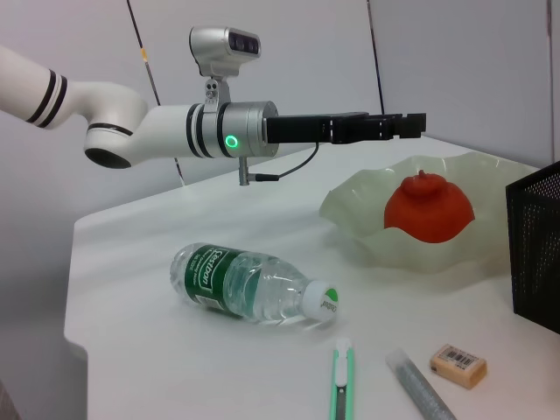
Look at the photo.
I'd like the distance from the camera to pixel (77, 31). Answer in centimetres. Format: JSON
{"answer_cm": 84}

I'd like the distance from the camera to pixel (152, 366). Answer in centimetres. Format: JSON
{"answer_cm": 46}

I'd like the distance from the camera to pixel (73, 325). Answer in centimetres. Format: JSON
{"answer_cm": 56}

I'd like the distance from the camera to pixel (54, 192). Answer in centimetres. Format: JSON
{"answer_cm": 88}

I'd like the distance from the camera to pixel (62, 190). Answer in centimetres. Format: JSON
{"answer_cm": 88}

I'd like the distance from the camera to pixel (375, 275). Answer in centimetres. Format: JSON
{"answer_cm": 53}

